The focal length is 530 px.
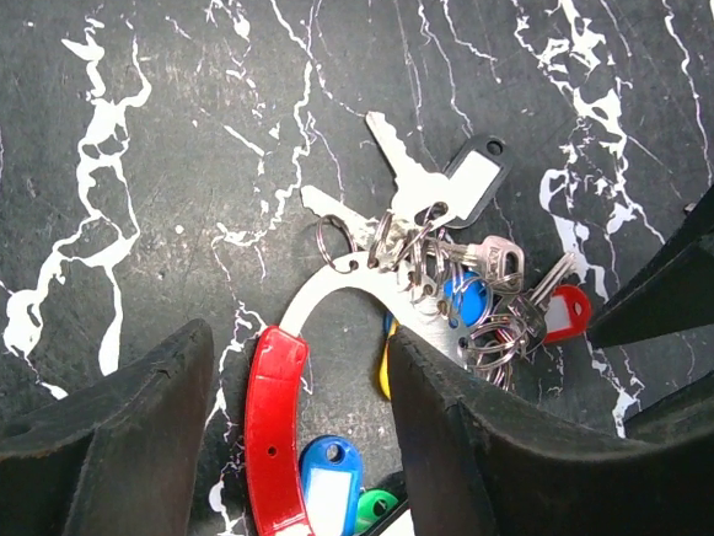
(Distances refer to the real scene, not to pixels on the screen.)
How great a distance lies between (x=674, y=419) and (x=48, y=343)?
19.9 centimetres

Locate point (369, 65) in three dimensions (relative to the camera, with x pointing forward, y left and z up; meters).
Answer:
(0.216, -0.004, 0.082)

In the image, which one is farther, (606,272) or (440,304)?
(606,272)

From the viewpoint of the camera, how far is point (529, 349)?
22.8cm

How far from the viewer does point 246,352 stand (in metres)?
0.18

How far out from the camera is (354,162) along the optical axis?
8.21 inches

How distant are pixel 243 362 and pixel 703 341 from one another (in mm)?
219

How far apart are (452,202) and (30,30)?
0.17 m

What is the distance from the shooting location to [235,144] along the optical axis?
0.628 feet

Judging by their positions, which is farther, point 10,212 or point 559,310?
point 559,310

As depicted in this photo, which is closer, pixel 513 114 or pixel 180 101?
pixel 180 101

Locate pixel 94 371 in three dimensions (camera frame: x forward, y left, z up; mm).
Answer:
(164, 85, -34)

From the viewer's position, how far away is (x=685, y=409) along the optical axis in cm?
17.2

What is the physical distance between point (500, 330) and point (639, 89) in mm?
145

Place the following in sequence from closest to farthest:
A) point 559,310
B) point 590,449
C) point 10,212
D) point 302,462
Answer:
point 590,449 → point 10,212 → point 302,462 → point 559,310

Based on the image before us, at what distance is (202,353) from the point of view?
0.13m

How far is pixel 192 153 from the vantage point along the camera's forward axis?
18.5 centimetres

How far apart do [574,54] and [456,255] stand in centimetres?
11.9

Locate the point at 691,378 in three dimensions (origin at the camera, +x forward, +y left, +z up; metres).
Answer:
(0.261, -0.155, -0.051)

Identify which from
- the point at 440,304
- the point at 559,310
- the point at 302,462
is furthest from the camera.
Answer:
the point at 559,310

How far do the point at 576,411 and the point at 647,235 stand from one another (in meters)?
0.09

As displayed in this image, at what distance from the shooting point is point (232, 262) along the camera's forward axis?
0.610 ft

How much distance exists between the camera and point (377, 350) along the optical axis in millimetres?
203
